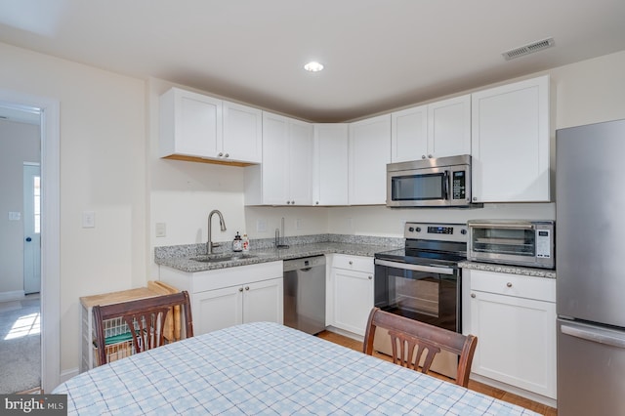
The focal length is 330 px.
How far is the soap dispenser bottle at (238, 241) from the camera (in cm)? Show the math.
Edge pixels: (237, 231), (237, 252)
Actual span ≈ 19.4 cm
Span in pixels = 252 - 231 = 21 px
Depth = focal length × actual span / span in pixels = 330 × 19.4 / 21 = 304.9 cm
